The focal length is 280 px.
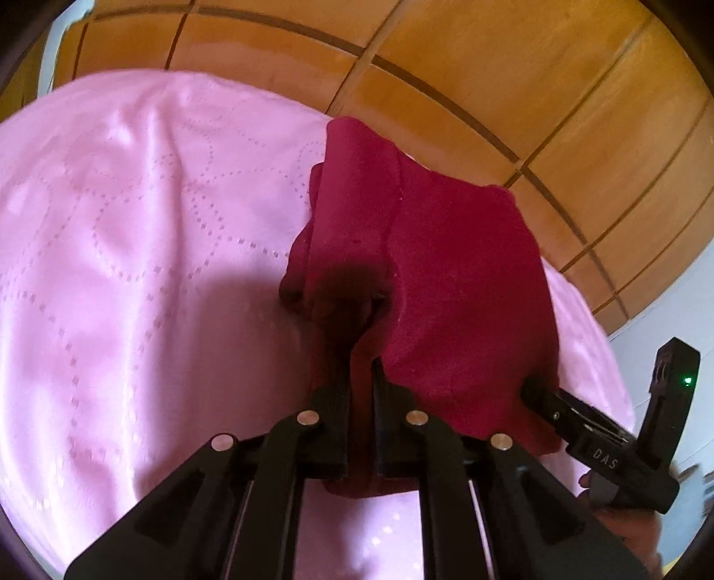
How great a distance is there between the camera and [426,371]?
0.120 metres

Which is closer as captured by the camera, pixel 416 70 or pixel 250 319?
pixel 250 319

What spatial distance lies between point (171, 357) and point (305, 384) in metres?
0.062

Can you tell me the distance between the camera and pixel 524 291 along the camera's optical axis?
172 millimetres

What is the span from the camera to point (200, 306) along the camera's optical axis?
111 mm

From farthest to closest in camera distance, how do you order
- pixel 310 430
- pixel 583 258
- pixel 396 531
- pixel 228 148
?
1. pixel 583 258
2. pixel 228 148
3. pixel 396 531
4. pixel 310 430

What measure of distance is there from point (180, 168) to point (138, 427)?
0.164m

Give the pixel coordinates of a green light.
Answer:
(687, 380)

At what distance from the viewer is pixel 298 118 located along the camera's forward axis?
281 millimetres

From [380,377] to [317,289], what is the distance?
0.140 ft

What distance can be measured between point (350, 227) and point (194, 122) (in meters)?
0.214

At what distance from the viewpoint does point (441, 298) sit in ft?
0.446

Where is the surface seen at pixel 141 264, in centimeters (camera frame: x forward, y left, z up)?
(10.0, 10.1, 1.6)

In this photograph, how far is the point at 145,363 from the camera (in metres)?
0.084

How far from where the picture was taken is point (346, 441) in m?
0.071

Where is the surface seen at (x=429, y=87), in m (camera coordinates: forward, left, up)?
(0.345, -0.122, 0.351)

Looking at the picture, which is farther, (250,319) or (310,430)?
(250,319)

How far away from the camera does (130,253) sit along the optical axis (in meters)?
0.099
